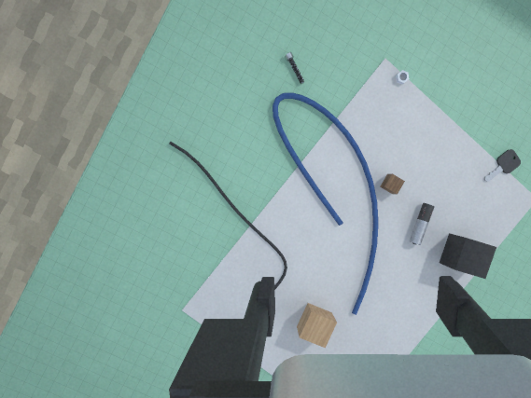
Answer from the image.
[request] Depth estimate for the cube at (316, 325), please.
1: 420 millimeters
2: 722 millimeters
[reply] 1
[request] To get the nut at (405, 75) straight ahead of the gripper, up or down in its camera view?
1: down
2: up
[reply] 2
[request] gripper to the cube at (468, 255): go left or go right?
1: right
2: left
[reply] 1
[request] What's the remaining forward stroke to the bolt at (294, 66)?
1: 725 millimeters
2: 1105 millimeters
3: 476 millimeters
4: 312 millimeters
[reply] 4
[request] From where the fingers are now, what move reaches the surface at (250, 177)? Give all three directions.
1: right: 86 millimeters, up: 1 millimeter, forward: 291 millimeters
2: left: 86 millimeters, up: 1 millimeter, forward: 291 millimeters
[reply] 2
[request] what depth is the nut at (405, 75) at
1: 921 millimeters
2: 429 millimeters
3: 200 millimeters
[reply] 2
[request] How far forward must the end effector still travel before its fingertips draw even with the battery at (421, 224)?
1: 290 millimeters
2: 167 millimeters
[reply] 1
[request] fingers to the block at (392, 184) how far
1: 300 millimeters
2: 181 millimeters
[reply] 1
